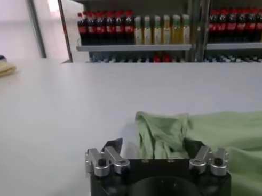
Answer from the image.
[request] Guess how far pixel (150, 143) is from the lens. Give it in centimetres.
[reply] 24.8
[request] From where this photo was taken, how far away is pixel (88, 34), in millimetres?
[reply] 1407
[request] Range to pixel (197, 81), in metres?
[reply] 0.445
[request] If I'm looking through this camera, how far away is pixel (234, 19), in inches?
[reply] 49.0
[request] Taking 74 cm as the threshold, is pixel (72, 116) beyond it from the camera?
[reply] no
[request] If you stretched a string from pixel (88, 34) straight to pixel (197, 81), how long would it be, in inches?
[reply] 46.4
